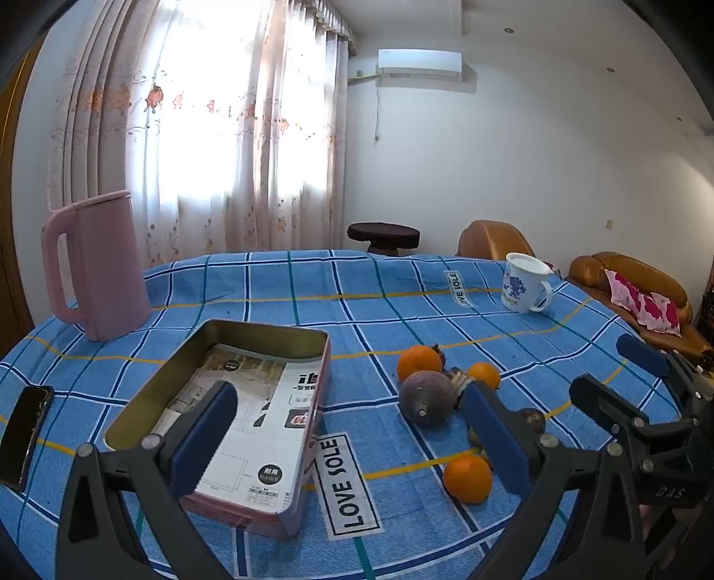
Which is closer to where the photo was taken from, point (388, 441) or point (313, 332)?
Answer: point (388, 441)
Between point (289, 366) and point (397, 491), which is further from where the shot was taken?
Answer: point (289, 366)
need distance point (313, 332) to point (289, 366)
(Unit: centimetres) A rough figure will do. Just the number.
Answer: 5
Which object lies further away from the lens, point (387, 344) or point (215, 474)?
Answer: point (387, 344)
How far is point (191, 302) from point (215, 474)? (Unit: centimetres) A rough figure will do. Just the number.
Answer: 33
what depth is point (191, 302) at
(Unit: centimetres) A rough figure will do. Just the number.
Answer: 41
